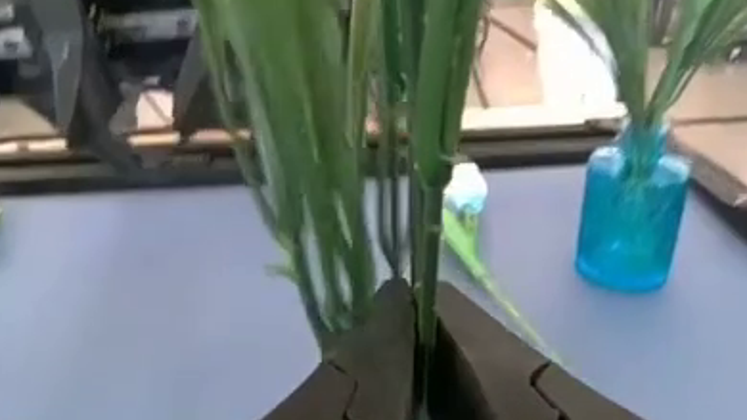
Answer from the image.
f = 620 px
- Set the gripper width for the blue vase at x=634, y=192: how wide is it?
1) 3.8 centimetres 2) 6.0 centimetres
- 2) 6.0 centimetres
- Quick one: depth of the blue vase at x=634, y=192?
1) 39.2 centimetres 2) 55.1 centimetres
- 1) 39.2 centimetres
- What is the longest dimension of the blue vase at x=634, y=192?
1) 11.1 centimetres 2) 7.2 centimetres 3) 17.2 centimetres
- 1) 11.1 centimetres
